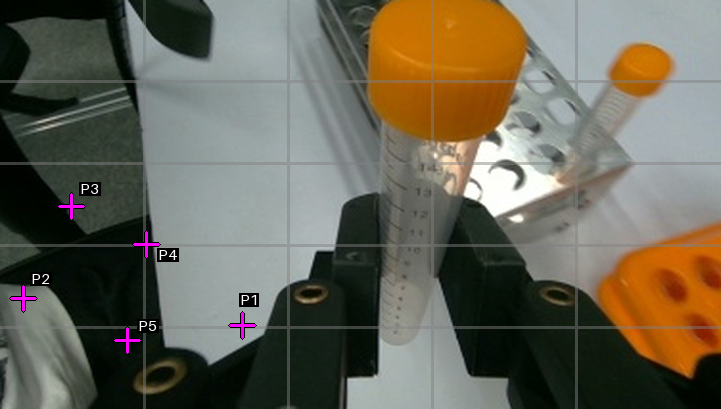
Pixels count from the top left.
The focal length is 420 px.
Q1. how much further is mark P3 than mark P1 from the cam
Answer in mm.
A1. 827

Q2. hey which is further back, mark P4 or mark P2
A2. mark P4

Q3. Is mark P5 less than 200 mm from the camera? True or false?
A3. false

